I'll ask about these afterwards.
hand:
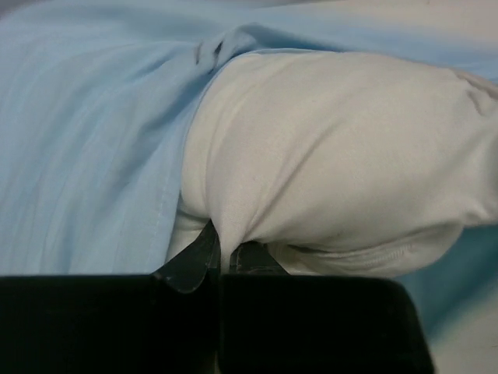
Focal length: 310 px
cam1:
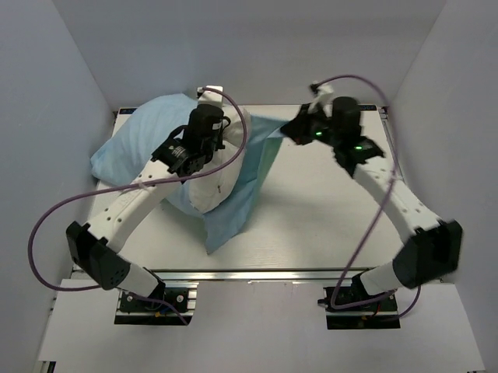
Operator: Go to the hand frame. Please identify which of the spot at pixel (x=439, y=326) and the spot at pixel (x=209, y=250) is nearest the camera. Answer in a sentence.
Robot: Weighing the spot at pixel (x=439, y=326) against the spot at pixel (x=209, y=250) for camera distance, the nearer is the spot at pixel (x=209, y=250).
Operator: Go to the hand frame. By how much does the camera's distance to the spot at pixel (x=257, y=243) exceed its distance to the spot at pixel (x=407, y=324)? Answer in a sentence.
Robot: How much farther the spot at pixel (x=257, y=243) is than the spot at pixel (x=407, y=324) from the camera: 76 millimeters.
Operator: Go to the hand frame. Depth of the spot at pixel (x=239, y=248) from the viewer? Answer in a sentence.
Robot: From the lens, the spot at pixel (x=239, y=248) is about 101 millimeters away.
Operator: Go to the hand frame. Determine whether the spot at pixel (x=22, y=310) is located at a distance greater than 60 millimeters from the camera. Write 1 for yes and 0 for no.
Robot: 0
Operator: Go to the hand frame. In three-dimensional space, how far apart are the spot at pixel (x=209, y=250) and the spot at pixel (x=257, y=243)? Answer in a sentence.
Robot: The distance of the spot at pixel (x=209, y=250) from the spot at pixel (x=257, y=243) is about 18 millimeters.
